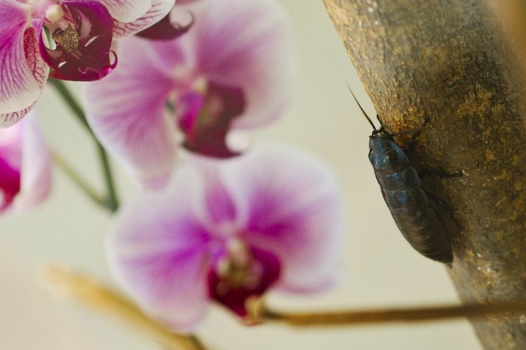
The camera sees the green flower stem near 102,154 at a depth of forty-eight centimetres.
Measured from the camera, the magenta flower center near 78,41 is thirty-five centimetres away.
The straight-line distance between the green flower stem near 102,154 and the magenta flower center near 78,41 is fourteen centimetres.
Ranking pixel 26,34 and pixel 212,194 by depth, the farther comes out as pixel 212,194.
